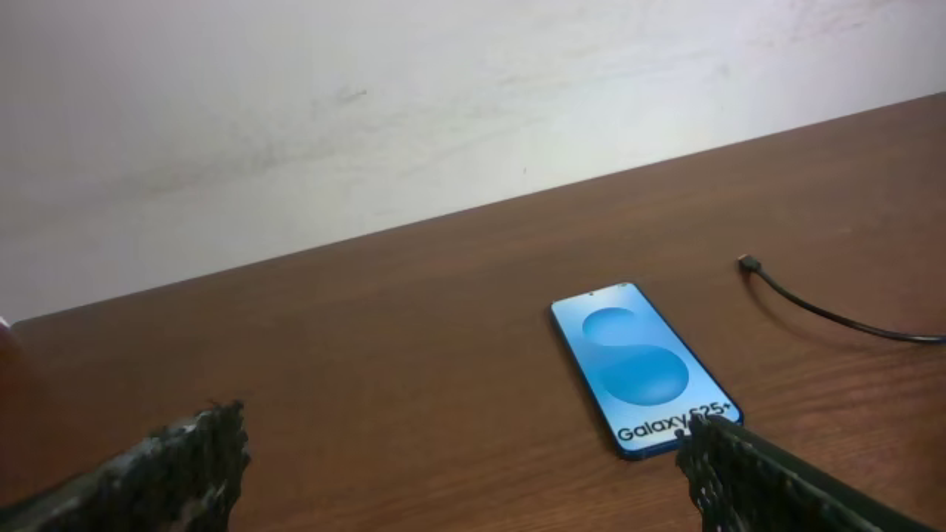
Is the phone positioned less than 10 centimeters from the arm's fingertips? Write 1 for yes and 0 for no.
Answer: 0
